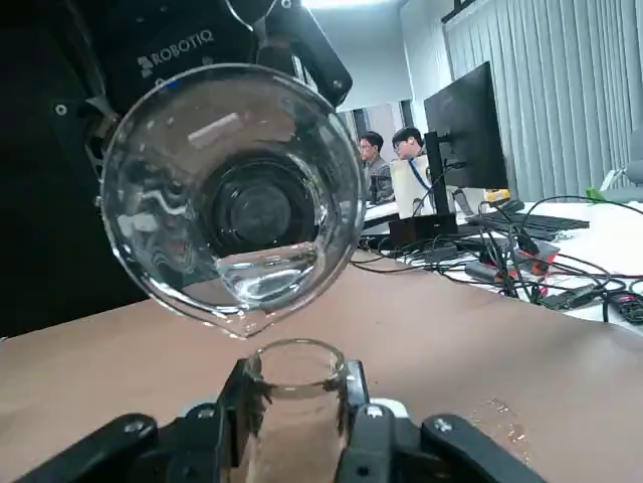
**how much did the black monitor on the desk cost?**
i can't tell the monitor's price from a photo.

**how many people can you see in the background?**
two people

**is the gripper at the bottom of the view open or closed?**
closed around a glass container

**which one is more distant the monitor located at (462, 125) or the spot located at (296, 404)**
monitor

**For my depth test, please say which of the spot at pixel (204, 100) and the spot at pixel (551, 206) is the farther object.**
spot at pixel (551, 206)

